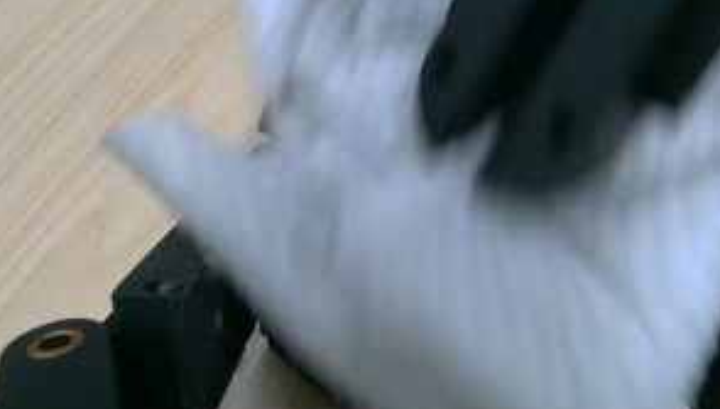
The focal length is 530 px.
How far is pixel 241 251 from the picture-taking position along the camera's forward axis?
0.07 meters

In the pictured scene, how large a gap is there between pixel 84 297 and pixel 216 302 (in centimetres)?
6.5

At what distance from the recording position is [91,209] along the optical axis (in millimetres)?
135

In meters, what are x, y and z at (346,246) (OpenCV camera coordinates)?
(-0.002, 0.005, 0.068)

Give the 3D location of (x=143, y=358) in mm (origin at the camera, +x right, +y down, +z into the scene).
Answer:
(-26, 18, 65)

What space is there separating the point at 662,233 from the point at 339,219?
0.128ft

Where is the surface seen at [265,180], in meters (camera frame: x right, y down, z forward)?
(-0.013, -0.004, 0.076)

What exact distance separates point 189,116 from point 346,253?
9.5 cm

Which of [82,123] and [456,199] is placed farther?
[82,123]

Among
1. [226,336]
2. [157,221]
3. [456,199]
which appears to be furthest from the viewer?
[157,221]

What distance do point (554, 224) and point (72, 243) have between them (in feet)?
0.38

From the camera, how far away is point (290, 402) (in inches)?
4.16

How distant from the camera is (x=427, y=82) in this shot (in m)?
0.07

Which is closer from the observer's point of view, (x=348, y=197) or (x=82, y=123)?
(x=348, y=197)

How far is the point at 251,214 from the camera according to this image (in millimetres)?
68

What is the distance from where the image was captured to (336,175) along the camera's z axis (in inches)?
2.93

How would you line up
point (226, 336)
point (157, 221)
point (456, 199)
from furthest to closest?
1. point (157, 221)
2. point (226, 336)
3. point (456, 199)

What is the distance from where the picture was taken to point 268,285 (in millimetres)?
67

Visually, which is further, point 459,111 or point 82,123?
point 82,123

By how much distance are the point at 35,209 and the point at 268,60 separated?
9.0 centimetres

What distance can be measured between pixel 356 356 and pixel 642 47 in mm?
47

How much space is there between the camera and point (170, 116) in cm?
14.6

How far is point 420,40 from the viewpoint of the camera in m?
0.08
